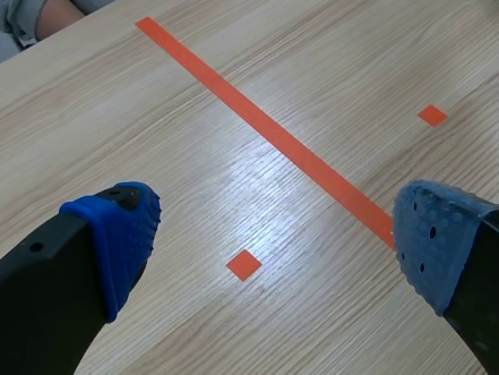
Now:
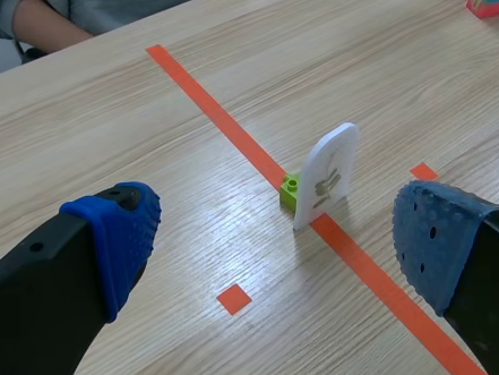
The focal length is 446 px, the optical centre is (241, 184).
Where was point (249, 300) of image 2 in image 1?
[259, 265]
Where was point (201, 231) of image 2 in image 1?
[206, 200]
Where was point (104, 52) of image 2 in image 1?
[94, 32]
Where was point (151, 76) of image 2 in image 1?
[142, 50]
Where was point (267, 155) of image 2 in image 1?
[267, 116]
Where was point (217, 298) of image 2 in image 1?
[227, 266]
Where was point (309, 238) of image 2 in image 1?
[316, 196]
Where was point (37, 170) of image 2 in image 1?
[39, 158]
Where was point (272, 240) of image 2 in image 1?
[278, 202]
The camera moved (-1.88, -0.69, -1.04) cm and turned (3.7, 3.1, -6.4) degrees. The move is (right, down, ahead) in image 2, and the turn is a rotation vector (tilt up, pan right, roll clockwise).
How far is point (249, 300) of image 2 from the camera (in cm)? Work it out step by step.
Match in image 1: (259, 265)
Lens distortion: small
Corrected for the turn = (259, 265) rotated by (-3.7, -3.1, 6.4) degrees = (224, 295)
Shift in x = 224 − 249 = -25 px
Pixels from centre = 224 − 241 = -17 px
Depth = (focal length × move right − pixels from centre × move ahead) ÷ shift = (446 × (-1.88) − (-17) × (-1.04)) ÷ (-25) = (-838.48 − 17.68) ÷ (-25) = -856.16 ÷ (-25) = 34.2 cm
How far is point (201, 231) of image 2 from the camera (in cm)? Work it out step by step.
Match in image 1: (206, 200)
Lens distortion: small
Corrected for the turn = (206, 200) rotated by (-3.7, -3.1, 6.4) degrees = (178, 224)
Shift in x = 178 − 201 = -23 px
Pixels from centre = 178 − 241 = -63 px
Depth = (focal length × move right − pixels from centre × move ahead) ÷ shift = (446 × (-1.88) − (-63) × (-1.04)) ÷ (-23) = (-838.48 − 65.52) ÷ (-23) = -904 ÷ (-23) = 39.3 cm
